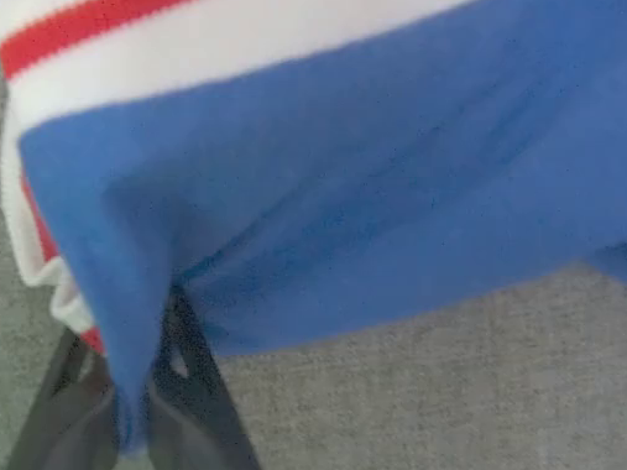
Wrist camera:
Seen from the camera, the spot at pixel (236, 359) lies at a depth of 10 cm.
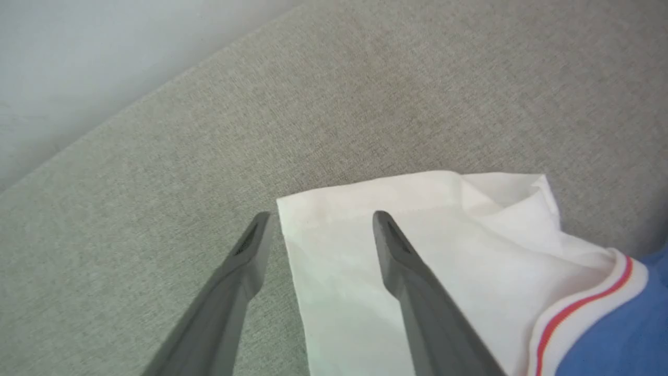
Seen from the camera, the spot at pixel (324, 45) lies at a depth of 16 cm.
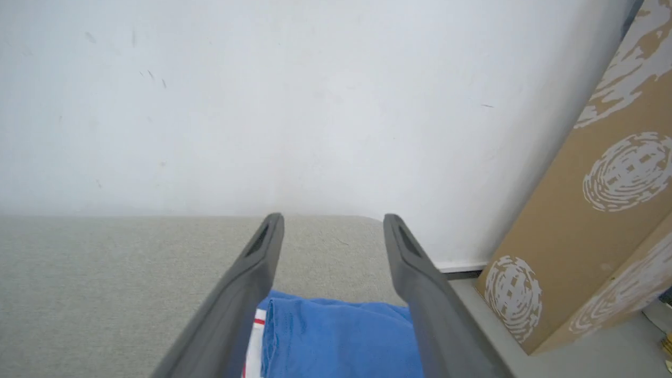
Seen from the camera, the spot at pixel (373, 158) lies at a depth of 60 cm.
